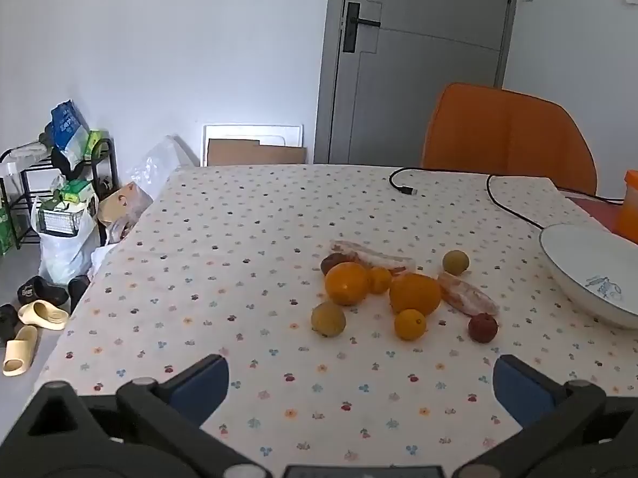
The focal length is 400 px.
[request] Could you estimate how far the yellow-green fruit at [327, 320] is from the camera (cm)?
[reply] 30.7 centimetres.
[request] Check whether the width of the yellow-green fruit at [327, 320] is under 1.5 centimetres. Return a boolean.
[reply] False
[request] Depth estimate for the small orange fruit at [410, 290], please. I need it in cm.
[reply] 33.0 centimetres.
